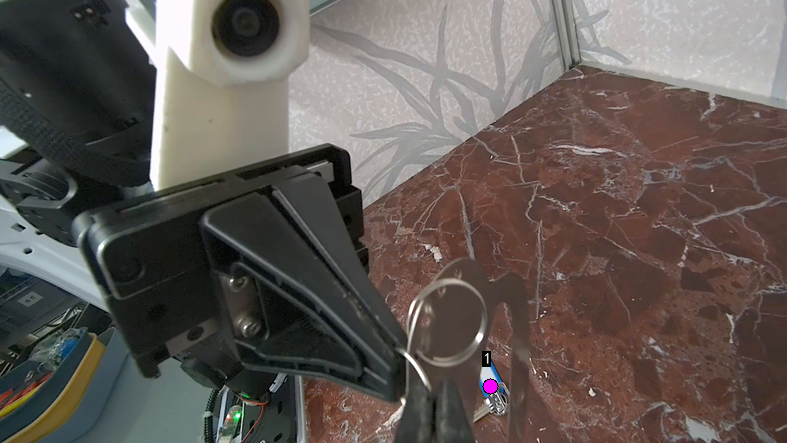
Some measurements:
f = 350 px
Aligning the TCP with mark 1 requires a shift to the right.
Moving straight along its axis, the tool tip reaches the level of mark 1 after 16.9 cm.
